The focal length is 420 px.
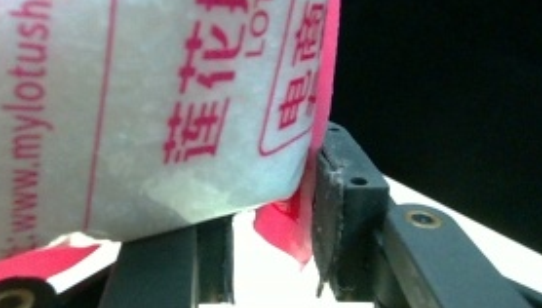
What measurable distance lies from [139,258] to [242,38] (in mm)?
36

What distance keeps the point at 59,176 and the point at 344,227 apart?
49 mm

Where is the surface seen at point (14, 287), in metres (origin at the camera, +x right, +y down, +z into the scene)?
(-0.037, 0.019, 0.059)

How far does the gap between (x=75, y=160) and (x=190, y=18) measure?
2.4cm

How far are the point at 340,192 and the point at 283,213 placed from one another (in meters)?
0.021

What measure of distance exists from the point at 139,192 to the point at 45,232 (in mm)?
14

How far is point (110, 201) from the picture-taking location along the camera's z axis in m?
0.060

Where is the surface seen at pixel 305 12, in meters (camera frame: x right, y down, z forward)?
(0.005, -0.022, 0.065)

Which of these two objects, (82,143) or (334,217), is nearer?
(82,143)

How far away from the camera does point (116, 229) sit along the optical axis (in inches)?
2.48

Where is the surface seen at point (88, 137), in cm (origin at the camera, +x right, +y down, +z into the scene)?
(-2.4, -0.2, 5.4)

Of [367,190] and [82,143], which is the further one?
[367,190]

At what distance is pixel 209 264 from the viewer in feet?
0.257

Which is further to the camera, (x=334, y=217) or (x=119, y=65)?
(x=334, y=217)

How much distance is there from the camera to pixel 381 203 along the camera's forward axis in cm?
7.9

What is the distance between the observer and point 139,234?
2.59 inches

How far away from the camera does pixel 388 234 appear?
76mm

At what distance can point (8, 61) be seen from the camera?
4.5 cm

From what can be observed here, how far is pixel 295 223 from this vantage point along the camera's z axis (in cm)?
9.5

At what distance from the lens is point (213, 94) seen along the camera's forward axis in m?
0.061
